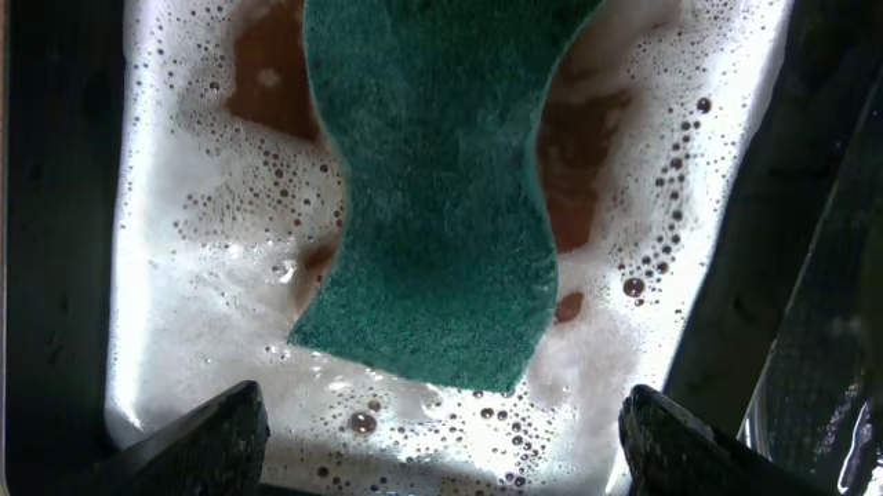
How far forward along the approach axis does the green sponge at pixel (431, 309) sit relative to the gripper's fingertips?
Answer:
28 millimeters.
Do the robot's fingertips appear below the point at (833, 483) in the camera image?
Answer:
No.
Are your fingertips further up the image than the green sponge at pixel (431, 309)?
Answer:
No.
